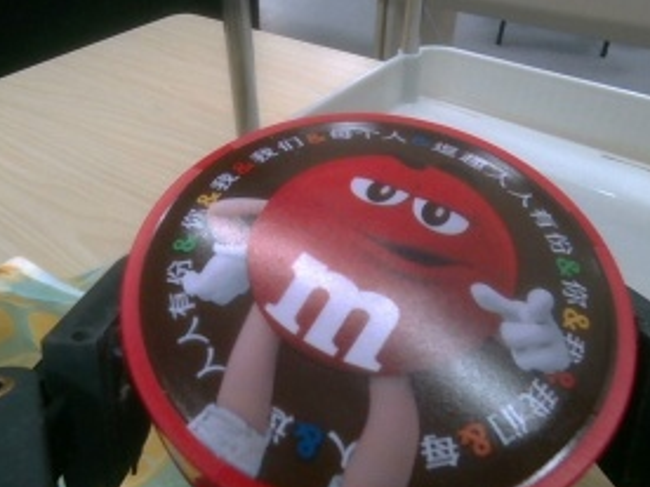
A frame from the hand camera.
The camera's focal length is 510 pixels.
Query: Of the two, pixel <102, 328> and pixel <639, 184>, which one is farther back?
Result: pixel <639, 184>
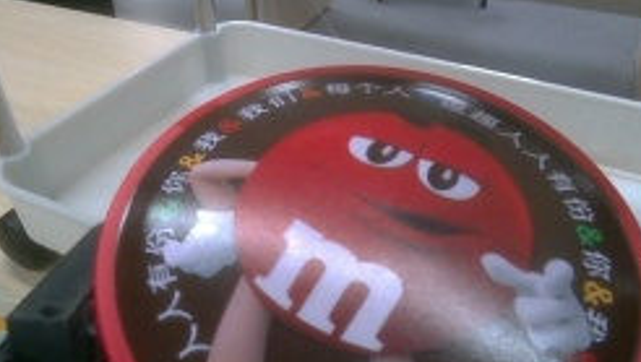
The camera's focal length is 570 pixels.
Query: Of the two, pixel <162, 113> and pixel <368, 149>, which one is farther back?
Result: pixel <162, 113>
